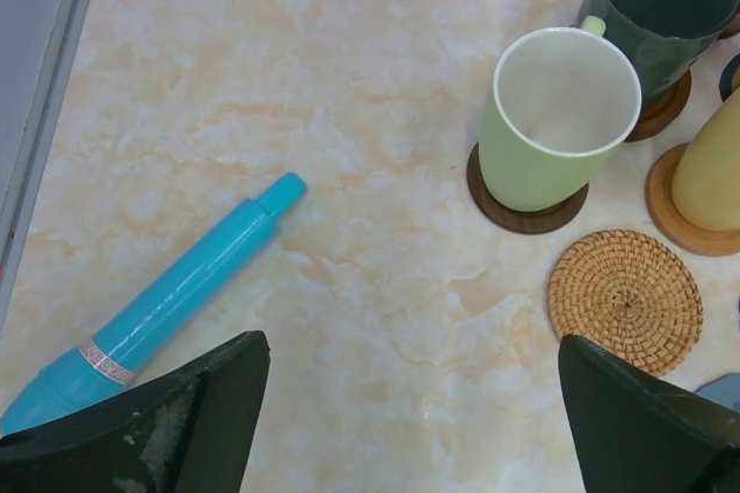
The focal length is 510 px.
The gap from the gripper tips to the dark green cup at <662, 30> is around 0.276 meters.
Measured against the blue cylinder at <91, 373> and the grey-blue coaster at <739, 391>, the gripper tips sit closer to the blue cylinder.
Measured against the claw, the pale green cup at <561, 111> lies right.
